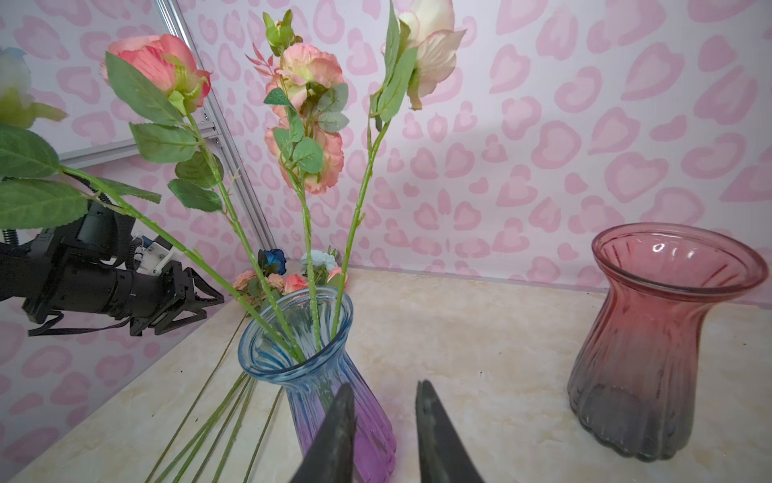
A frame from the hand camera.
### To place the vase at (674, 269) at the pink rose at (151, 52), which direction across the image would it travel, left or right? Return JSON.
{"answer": "left"}

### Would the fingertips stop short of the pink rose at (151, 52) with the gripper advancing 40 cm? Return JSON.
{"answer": false}

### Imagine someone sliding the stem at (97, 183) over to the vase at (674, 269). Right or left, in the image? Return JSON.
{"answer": "right"}

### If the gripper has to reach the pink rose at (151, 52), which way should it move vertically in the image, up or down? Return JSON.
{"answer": "up"}

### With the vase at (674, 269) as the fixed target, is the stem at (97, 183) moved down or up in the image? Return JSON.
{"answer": "down"}

